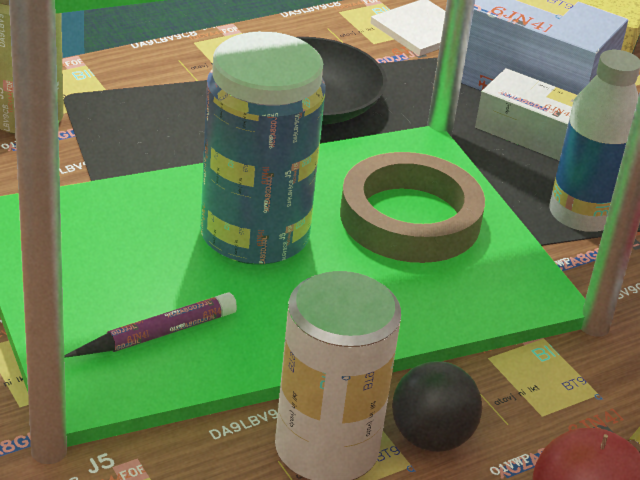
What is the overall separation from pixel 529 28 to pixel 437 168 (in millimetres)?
183

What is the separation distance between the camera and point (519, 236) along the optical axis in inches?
42.94

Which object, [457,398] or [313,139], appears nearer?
[457,398]

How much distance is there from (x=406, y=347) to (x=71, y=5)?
1.227ft

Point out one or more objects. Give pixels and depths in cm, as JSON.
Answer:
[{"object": "bottle", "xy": [596, 143], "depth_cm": 107.4}, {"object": "ball", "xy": [437, 406], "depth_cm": 88.8}]

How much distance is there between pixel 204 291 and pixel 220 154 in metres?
0.098

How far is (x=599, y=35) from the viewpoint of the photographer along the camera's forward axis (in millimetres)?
1215

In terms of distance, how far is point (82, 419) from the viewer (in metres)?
0.901

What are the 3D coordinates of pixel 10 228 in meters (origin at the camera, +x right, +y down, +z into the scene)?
(-0.223, -0.008, 1.044)

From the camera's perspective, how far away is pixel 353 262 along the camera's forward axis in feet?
3.439

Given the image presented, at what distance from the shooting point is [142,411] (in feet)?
2.990

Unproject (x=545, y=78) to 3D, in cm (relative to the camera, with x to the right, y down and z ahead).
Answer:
(19.1, -13.7, 123.0)

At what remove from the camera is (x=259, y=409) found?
3.084ft

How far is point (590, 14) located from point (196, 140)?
0.357m

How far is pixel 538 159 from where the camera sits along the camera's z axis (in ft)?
3.923

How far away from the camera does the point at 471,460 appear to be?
92.1 centimetres

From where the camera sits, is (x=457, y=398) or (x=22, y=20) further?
(x=457, y=398)

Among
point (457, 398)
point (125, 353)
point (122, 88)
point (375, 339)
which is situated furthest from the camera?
point (122, 88)
